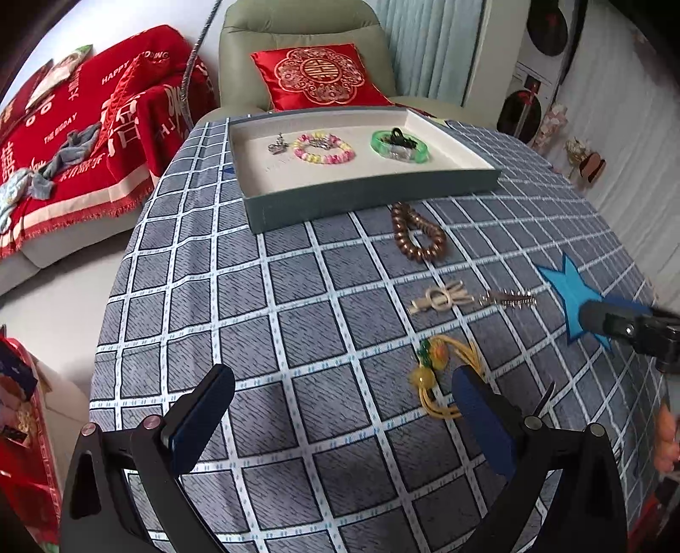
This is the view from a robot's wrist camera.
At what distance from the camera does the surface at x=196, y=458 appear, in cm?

6.5 cm.

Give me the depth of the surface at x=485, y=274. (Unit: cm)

19.3 cm.

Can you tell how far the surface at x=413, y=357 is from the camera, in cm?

14.9 cm.

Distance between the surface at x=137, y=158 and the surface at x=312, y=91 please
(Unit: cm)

59.1 cm.

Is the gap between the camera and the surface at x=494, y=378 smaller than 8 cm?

No.

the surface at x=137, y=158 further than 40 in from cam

No.

